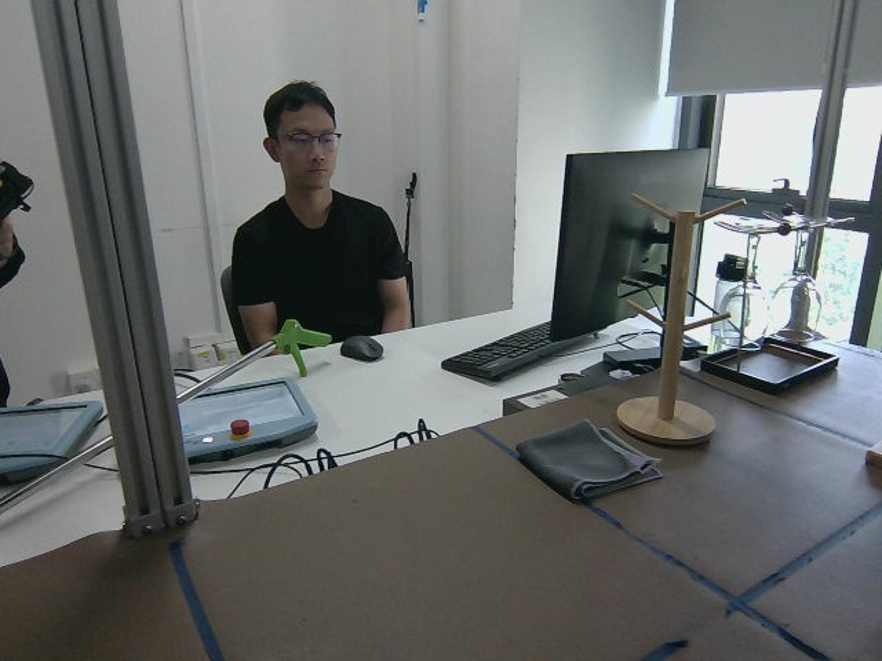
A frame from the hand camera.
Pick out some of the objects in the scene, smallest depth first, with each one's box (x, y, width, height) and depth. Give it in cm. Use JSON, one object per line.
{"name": "gray cloth", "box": [515, 420, 147, 81], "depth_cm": 75.7}
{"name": "black tray", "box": [701, 337, 138, 57], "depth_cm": 105.5}
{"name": "black computer monitor", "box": [551, 149, 159, 191], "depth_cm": 115.0}
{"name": "green plastic clamp", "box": [273, 319, 59, 58], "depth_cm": 128.6}
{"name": "black keyboard", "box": [441, 322, 141, 58], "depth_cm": 138.6}
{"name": "black computer mouse", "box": [340, 336, 43, 26], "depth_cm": 142.9}

